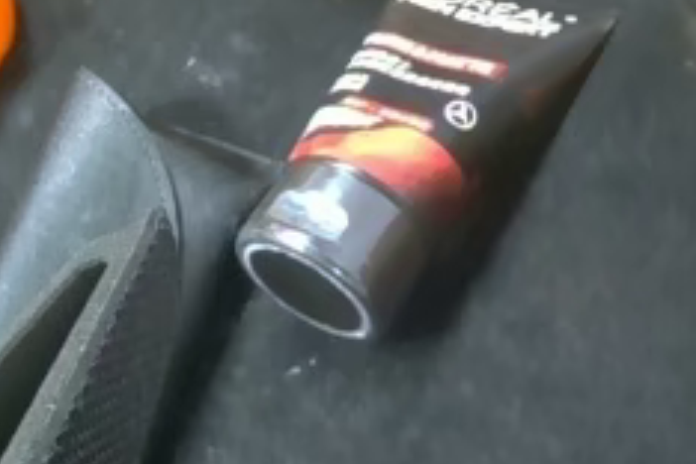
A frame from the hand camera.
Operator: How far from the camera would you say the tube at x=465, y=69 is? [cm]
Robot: ~28.5 centimetres
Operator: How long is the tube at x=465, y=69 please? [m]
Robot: ~0.122 metres
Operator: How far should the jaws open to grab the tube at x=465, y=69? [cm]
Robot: ~5.3 centimetres
